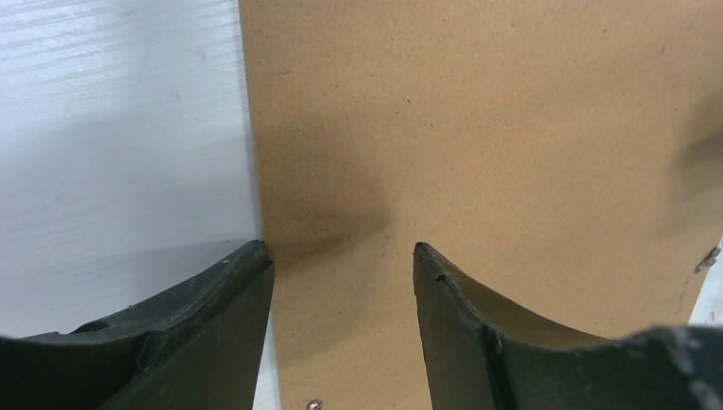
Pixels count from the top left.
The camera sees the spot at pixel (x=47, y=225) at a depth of 119 mm.
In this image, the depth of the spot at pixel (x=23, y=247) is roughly 118 mm.
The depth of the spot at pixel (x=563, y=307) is 240 mm.
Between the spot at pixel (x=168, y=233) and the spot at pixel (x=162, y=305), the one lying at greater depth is the spot at pixel (x=168, y=233).
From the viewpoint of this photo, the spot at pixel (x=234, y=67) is 123 mm away.
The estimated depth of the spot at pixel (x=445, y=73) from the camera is 150 mm.
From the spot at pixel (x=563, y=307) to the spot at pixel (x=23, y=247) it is 251 mm.
